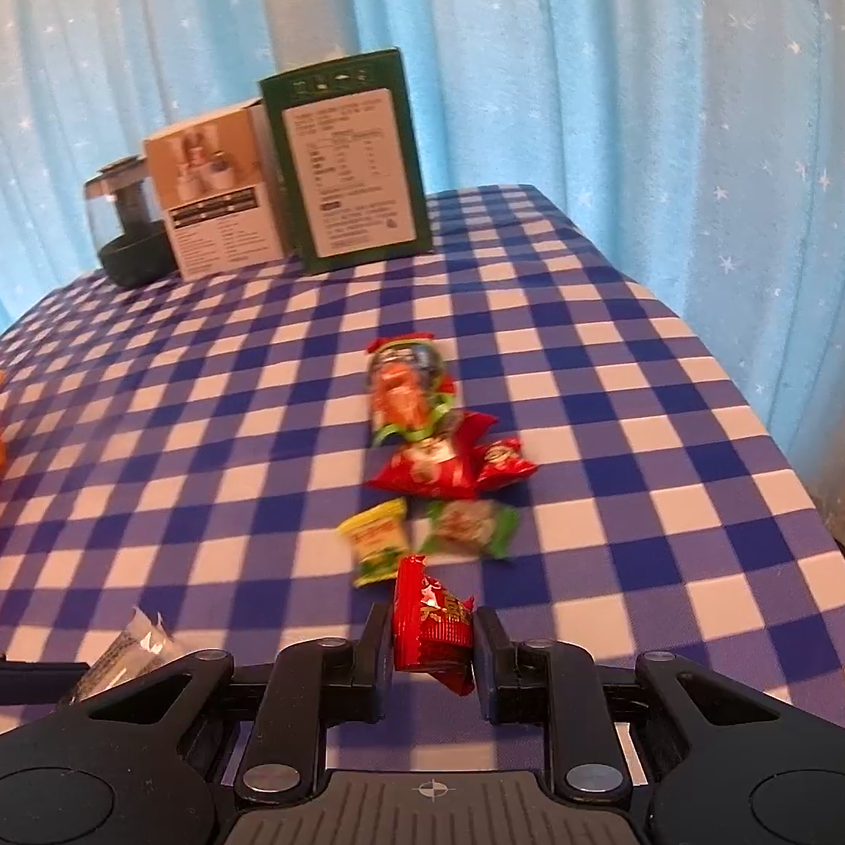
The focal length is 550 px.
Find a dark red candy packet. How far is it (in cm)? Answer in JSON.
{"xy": [500, 464], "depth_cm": 25.3}
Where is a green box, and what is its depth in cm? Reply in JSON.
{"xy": [341, 122], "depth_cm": 40.7}
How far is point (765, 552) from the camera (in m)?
0.215
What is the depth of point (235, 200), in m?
0.521
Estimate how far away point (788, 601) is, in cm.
19.5
